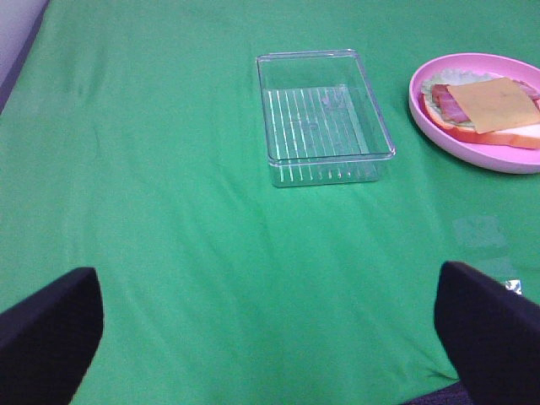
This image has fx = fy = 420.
**Question:** In which direction and by how much should the end effector translate sideways to align with the round pink plate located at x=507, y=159? Tell me briefly.
**Answer:** Around 0.261 m to the right.

**Question:** What's the approach distance from the fingertips to the round pink plate? Tell me briefly.
**Answer:** Around 0.326 m forward.

